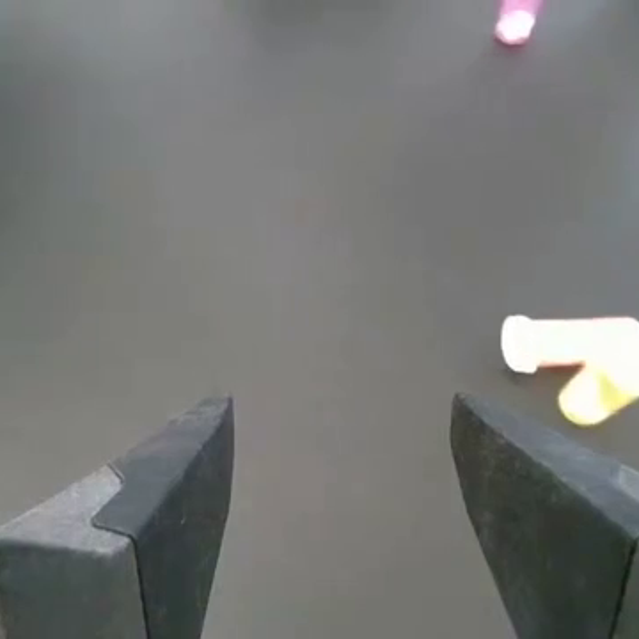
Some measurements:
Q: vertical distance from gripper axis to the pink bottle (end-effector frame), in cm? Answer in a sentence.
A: It's 11.2 centimetres up.
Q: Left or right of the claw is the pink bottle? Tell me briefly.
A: Confirmed: right.
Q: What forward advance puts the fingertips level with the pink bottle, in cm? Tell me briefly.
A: Estimated 35.4 centimetres.
